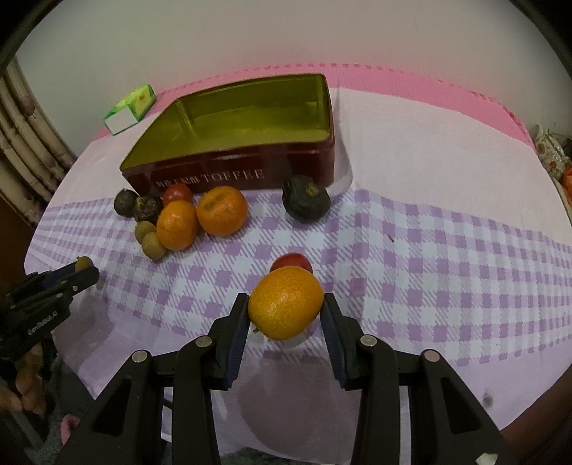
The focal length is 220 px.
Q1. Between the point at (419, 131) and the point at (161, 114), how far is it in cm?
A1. around 36.5 cm

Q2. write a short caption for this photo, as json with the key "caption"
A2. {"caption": "a black gripper reaching for an orange fruit on a checked tablecloth, with an open tin and more fruit behind it"}

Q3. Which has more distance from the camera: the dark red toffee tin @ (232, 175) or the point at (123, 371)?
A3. the dark red toffee tin @ (232, 175)

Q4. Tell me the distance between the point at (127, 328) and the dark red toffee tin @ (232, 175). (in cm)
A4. around 17.5 cm

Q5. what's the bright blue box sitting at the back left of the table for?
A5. the box at the back left is green and white, not blue, and i can't tell what it's for.

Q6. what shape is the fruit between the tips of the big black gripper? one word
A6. round

